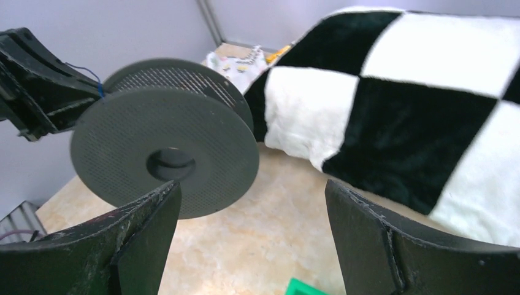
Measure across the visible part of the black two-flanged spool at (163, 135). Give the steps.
Actual span ~ 17.7 cm
Opposite edges: (79, 120), (258, 153)
Apparent span = sqrt((258 - 79)**2 + (153 - 120)**2) = 182 px
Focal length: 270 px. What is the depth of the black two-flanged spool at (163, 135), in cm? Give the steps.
Depth = focal length * actual span / apparent span = 270 * 17.7 / 182 = 26.3 cm
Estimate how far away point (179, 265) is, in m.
0.45
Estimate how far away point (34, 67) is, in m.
0.26
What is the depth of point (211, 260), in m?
0.44
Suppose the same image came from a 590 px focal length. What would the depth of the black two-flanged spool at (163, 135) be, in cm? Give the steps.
Depth = focal length * actual span / apparent span = 590 * 17.7 / 182 = 57.4 cm
